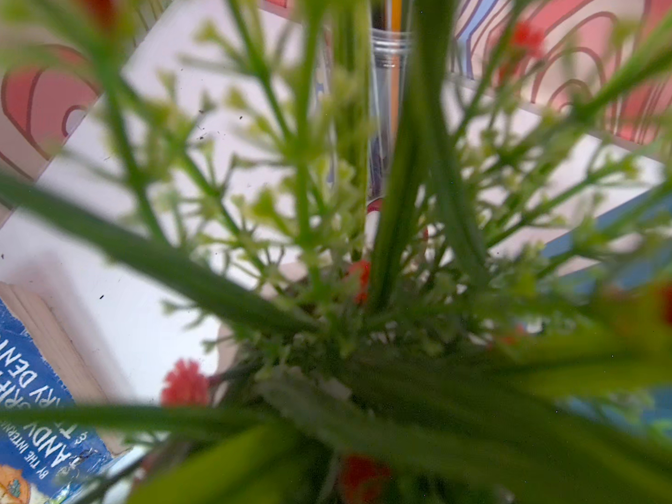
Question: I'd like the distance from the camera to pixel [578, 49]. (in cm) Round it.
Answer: Maybe 29 centimeters.

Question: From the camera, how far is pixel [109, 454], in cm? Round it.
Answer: Roughly 19 centimeters from the viewpoint.

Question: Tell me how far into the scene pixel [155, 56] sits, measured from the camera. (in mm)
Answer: Estimated at 312 millimeters.

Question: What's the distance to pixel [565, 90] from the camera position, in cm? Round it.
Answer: The camera is 32 centimeters from pixel [565, 90].

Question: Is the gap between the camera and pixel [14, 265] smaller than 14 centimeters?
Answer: No.

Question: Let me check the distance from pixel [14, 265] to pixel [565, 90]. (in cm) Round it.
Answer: My estimate is 53 centimeters.

